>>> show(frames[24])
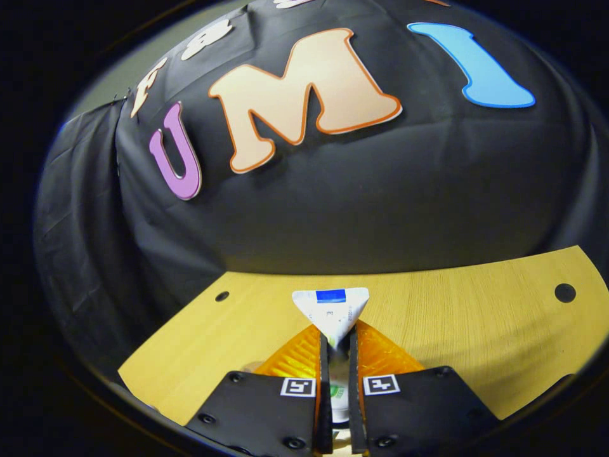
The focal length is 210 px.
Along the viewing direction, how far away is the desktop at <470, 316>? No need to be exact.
~20cm.
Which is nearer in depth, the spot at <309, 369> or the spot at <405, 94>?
The spot at <309, 369>.
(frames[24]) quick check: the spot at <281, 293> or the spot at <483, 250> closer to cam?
The spot at <483, 250>.
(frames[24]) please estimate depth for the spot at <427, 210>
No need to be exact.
~31cm.
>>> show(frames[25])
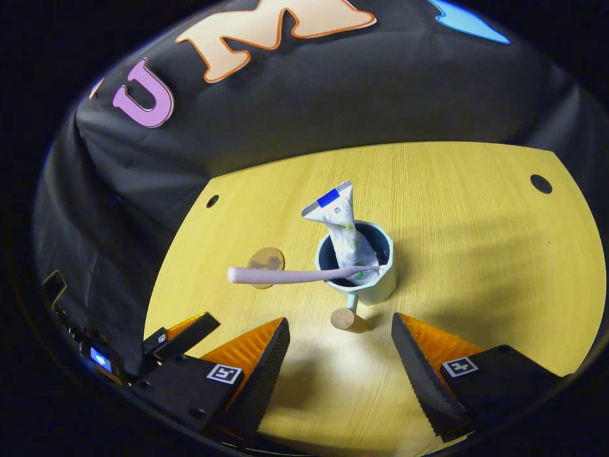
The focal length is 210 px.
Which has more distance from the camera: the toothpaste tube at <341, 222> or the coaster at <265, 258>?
The coaster.
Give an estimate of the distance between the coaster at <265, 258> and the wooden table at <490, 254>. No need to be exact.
~37cm.
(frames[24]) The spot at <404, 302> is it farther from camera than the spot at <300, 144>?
No.
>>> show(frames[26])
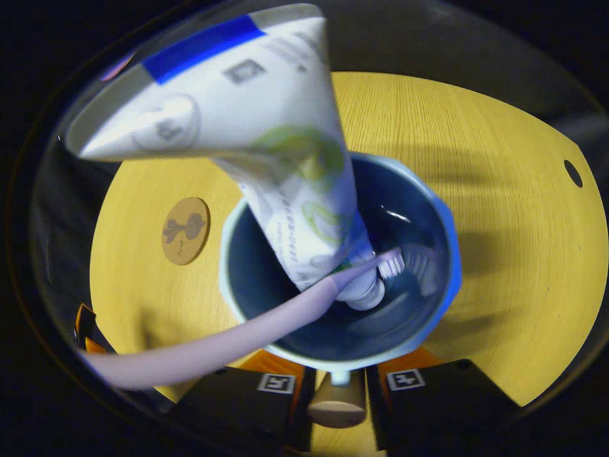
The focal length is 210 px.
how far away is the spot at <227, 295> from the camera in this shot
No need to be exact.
~6cm.
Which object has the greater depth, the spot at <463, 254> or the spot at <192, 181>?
The spot at <192, 181>.
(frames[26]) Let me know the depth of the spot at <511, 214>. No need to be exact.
~12cm.
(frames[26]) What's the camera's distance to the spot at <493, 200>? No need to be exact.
~13cm.
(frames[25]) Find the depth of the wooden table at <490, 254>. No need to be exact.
~19cm.
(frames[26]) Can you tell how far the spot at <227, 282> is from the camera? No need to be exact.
~6cm.
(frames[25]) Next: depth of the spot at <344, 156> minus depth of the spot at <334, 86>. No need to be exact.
~15cm.
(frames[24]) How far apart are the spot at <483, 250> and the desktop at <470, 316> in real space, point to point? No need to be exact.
~16cm.
